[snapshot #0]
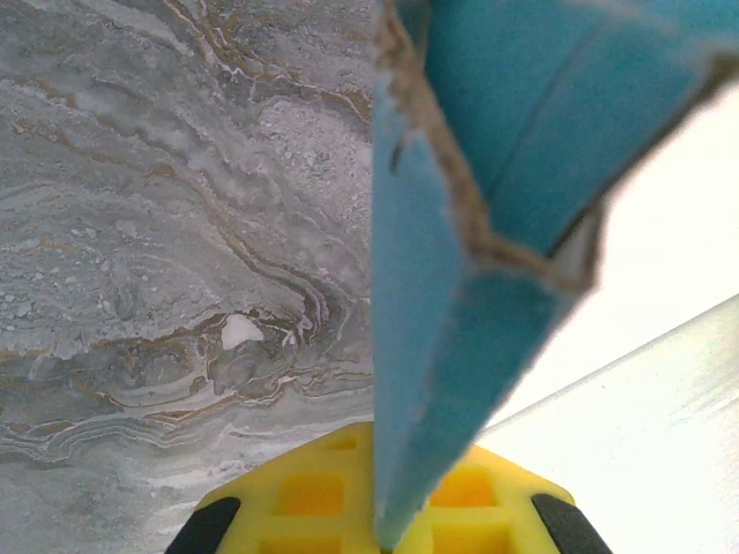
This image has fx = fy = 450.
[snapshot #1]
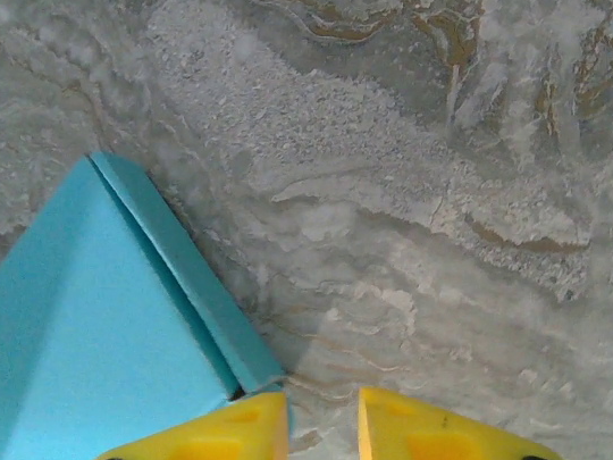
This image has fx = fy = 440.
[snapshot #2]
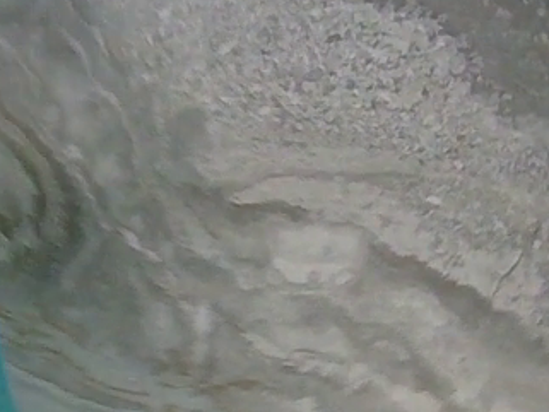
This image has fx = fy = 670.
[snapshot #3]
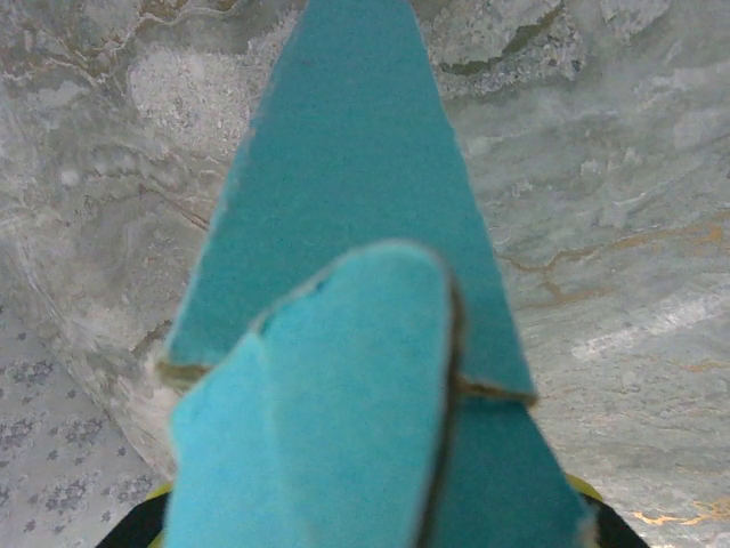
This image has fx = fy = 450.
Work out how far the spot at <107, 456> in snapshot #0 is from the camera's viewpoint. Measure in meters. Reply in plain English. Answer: Around 0.216 m.
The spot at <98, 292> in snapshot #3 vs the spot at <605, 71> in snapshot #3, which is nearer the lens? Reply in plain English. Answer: The spot at <605, 71> in snapshot #3 is closer.
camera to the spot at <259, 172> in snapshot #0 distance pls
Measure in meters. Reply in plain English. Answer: The depth is 0.250 m.
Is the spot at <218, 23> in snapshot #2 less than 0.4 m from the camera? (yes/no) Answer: Yes.
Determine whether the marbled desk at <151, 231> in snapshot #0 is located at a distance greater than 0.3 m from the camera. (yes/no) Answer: No.
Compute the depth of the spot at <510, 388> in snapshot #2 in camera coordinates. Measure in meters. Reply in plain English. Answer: Roughly 0.143 m from the viewpoint.
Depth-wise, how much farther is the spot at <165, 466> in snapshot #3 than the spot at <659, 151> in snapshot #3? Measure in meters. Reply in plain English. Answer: About 0.486 m further away.
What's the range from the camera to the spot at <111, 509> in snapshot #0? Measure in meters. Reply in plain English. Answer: Looks like 0.216 m.
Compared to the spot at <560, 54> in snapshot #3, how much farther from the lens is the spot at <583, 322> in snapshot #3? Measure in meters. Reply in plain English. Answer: 0.038 m.
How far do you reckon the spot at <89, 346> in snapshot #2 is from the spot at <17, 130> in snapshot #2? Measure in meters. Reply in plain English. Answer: I'd say 0.072 m.
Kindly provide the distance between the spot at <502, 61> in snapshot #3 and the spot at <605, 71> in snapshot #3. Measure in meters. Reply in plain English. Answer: approx 0.030 m
